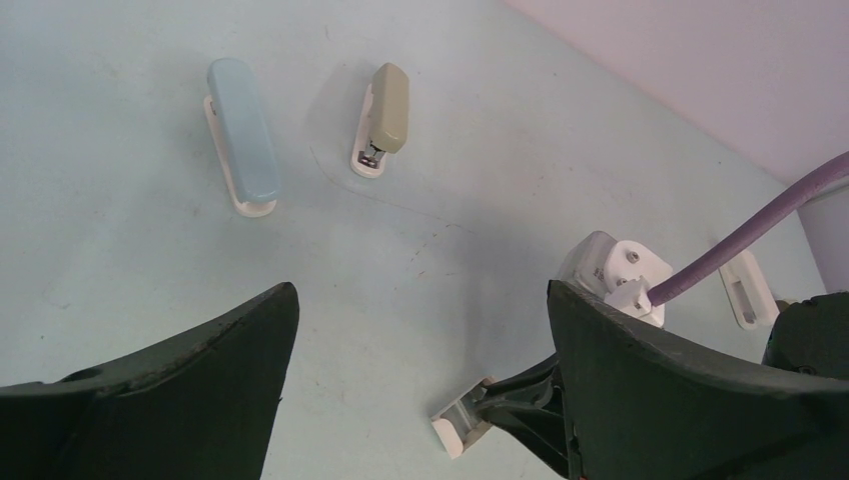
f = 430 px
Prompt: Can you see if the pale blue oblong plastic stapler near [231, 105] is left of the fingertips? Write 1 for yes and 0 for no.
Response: 1

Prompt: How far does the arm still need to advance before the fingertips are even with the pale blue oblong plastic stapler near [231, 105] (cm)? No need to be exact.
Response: 17 cm more.

